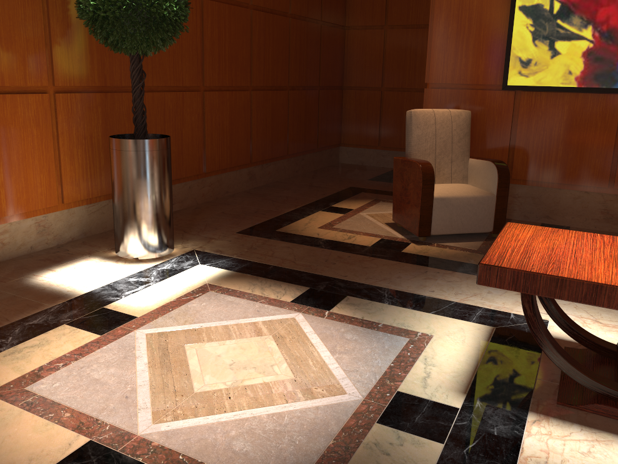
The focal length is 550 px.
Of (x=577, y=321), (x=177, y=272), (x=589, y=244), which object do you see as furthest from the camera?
(x=177, y=272)

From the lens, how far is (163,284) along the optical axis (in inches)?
127

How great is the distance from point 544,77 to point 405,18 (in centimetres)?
307

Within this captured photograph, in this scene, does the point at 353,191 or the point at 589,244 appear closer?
the point at 589,244

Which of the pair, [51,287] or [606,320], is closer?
[606,320]

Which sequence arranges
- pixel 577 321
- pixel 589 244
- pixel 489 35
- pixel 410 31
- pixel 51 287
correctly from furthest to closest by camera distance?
pixel 410 31, pixel 489 35, pixel 51 287, pixel 577 321, pixel 589 244

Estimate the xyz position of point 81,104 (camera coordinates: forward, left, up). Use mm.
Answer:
(3838, 1593, 891)

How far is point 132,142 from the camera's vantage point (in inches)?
135

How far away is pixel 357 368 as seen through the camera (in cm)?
236

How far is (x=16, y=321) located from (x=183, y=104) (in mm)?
2602

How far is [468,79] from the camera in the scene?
4.83m

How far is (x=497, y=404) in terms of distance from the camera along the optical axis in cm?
212

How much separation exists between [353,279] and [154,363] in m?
1.41

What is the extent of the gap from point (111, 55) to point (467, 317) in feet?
10.0

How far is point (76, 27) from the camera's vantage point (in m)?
3.70

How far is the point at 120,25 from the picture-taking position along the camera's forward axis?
3169 millimetres

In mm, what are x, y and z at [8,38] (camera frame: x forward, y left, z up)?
(3291, 1816, 1168)

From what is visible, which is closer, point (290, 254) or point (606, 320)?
point (606, 320)

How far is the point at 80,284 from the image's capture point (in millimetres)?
3184

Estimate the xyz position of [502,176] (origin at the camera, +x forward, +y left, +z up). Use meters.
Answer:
(4.21, -1.47, 0.43)

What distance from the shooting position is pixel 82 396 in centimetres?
211

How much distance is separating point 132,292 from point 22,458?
1387 mm

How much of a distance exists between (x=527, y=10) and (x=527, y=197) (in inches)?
61.5
